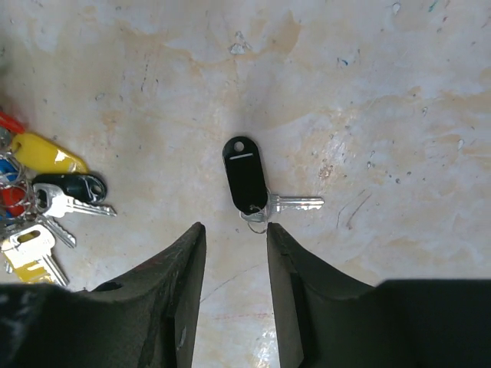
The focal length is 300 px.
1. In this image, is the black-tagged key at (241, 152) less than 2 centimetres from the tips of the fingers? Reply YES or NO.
NO
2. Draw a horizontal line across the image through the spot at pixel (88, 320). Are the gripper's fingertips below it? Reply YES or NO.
NO
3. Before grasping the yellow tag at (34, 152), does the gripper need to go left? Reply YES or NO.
YES
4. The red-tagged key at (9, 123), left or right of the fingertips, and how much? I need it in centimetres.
left: 13.9 centimetres
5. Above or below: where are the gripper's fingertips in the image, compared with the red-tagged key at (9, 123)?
below
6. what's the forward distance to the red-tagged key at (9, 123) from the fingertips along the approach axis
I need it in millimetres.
65 millimetres
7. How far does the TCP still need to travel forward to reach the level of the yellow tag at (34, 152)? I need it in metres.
0.057 metres
